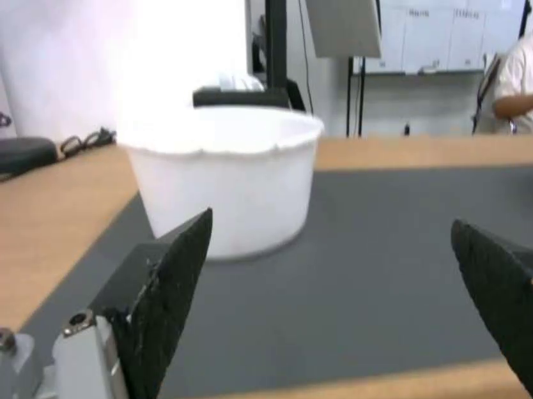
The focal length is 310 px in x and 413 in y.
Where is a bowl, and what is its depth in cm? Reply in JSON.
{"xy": [224, 177], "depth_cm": 28.9}
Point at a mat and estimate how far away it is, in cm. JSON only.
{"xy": [383, 265], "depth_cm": 33.4}
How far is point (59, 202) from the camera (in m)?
0.454
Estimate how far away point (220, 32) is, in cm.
73.0
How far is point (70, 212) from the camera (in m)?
0.423
